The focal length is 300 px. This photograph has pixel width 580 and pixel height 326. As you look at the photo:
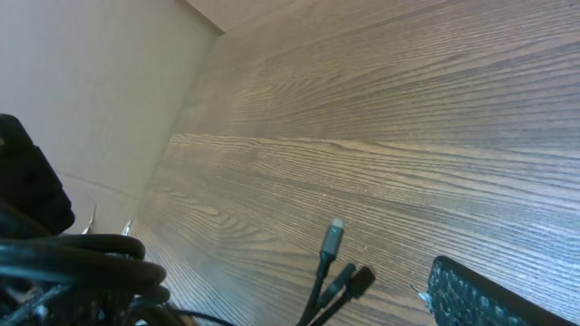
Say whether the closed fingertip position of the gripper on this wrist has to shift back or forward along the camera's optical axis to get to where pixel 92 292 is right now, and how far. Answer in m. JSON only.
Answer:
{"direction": "back", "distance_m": 0.025}

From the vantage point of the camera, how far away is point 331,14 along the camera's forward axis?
0.582 m

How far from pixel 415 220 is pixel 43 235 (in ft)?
1.009

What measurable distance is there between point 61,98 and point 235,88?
47.5 centimetres

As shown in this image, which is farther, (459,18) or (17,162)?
(459,18)

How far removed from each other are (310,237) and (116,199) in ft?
2.399

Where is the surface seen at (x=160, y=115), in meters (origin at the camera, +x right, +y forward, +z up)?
(-0.408, 0.945, 0.149)

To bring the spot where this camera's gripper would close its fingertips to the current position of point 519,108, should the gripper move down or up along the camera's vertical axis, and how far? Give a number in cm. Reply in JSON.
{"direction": "up", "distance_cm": 8.7}

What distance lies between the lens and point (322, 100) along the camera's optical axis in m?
0.496

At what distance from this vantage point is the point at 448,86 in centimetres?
34.6

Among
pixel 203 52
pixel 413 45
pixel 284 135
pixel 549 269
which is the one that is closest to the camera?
pixel 549 269

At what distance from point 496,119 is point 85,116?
37.13 inches

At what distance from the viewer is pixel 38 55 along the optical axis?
0.748m

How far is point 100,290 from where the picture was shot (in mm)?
72

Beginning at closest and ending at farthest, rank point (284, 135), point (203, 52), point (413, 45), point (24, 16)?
point (413, 45) < point (284, 135) < point (24, 16) < point (203, 52)

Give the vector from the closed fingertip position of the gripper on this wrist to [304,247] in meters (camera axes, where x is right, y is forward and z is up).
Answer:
(0.023, 0.307, -0.083)

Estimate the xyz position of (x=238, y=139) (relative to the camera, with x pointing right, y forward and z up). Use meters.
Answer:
(-0.106, 0.642, 0.049)

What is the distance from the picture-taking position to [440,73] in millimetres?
359

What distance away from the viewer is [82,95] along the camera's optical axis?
811mm

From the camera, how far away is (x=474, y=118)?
1.019 ft

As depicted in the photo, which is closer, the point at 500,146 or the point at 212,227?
the point at 500,146

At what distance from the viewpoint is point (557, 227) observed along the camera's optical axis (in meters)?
0.233

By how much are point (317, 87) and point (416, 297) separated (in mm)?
360

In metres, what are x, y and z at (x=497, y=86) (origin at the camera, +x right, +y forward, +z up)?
(0.221, 0.307, 0.079)

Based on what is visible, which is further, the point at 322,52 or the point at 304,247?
the point at 322,52

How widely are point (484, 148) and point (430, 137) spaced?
0.187 ft

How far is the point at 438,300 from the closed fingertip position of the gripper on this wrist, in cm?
4.7
